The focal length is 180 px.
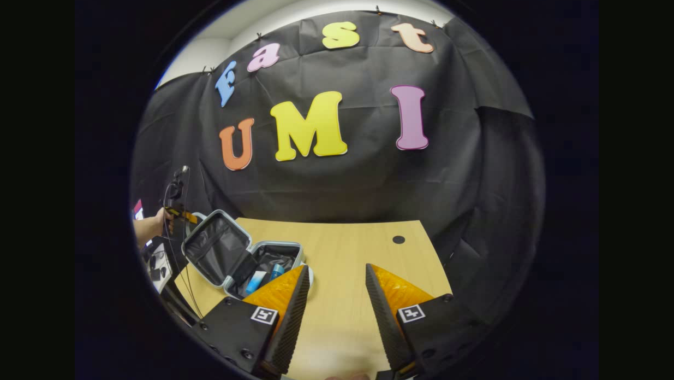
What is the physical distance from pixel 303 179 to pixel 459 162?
0.803 m

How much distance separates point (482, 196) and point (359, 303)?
0.923 m

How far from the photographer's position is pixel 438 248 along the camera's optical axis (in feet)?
3.050

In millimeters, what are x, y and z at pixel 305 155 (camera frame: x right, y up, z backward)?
(-149, 193, -851)

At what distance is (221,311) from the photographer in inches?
2.21

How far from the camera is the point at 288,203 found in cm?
95.2

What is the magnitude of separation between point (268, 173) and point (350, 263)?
0.659 meters

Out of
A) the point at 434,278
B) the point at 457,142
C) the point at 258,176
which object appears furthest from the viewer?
the point at 258,176

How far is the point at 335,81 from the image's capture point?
707mm

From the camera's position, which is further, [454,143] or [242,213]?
[242,213]

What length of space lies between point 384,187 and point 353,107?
0.446m

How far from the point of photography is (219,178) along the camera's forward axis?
990 millimetres

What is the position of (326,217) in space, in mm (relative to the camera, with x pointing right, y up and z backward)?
(-54, -167, -948)

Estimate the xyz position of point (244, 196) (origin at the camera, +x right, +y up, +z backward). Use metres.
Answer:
(-0.562, -0.034, -0.994)

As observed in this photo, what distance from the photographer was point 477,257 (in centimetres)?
77.1

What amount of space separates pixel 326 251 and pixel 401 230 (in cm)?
36.4

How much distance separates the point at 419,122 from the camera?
27.52 inches

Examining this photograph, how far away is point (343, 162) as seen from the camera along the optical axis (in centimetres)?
82.0

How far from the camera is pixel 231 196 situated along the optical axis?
1021mm

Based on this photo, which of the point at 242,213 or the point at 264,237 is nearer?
the point at 264,237

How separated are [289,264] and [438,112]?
3.222 ft

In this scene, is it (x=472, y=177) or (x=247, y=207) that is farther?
(x=247, y=207)

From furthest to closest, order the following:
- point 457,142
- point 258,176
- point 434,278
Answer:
point 258,176, point 457,142, point 434,278
